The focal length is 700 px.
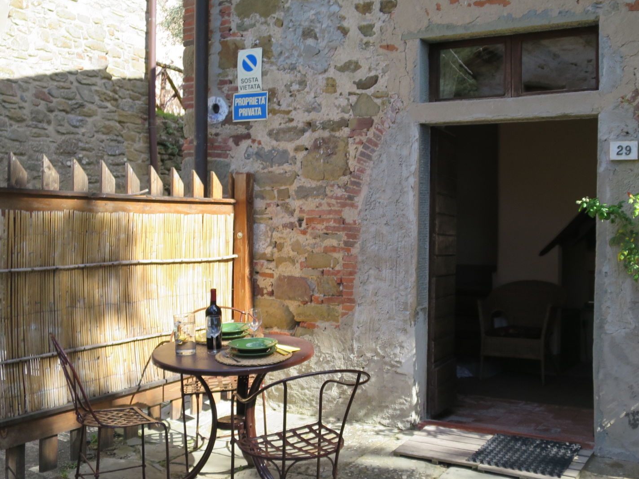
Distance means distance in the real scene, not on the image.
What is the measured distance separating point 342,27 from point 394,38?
44 cm

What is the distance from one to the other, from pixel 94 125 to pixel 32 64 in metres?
1.08

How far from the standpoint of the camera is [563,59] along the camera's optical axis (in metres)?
4.40

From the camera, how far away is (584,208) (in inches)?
162

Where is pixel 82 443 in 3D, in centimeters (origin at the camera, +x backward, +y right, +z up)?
(-377, -122, -106)

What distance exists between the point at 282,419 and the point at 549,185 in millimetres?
4129

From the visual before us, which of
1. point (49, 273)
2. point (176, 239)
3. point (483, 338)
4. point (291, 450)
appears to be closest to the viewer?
point (291, 450)

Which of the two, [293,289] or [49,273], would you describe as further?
[293,289]

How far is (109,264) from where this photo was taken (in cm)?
448

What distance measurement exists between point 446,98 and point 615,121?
3.84ft

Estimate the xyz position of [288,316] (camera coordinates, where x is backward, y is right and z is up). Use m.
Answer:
(-5.32, -0.23, -0.58)

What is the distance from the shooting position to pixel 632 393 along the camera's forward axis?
4065 millimetres

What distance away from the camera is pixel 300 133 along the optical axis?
17.2 ft

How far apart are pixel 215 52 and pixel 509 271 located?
13.0 feet

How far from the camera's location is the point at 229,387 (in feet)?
15.3

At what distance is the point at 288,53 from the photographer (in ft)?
17.4

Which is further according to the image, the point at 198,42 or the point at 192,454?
the point at 198,42

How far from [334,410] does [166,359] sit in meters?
1.82

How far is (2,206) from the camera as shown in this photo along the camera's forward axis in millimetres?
3874

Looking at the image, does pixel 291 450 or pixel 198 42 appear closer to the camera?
pixel 291 450

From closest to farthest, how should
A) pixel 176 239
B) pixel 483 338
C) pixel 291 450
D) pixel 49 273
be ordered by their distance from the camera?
pixel 291 450 → pixel 49 273 → pixel 176 239 → pixel 483 338

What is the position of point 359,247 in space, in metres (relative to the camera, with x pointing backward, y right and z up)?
(-5.01, 0.29, -0.06)

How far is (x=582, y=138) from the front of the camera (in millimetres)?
7254
